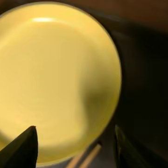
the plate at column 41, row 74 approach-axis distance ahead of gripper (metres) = 0.10
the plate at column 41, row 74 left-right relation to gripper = left
